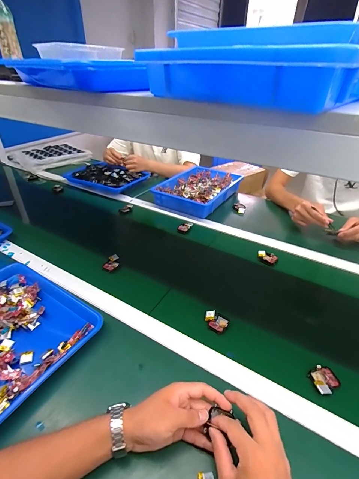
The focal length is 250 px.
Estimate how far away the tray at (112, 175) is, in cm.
111.2
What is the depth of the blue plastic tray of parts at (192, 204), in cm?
101.4
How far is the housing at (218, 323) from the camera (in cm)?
53.1
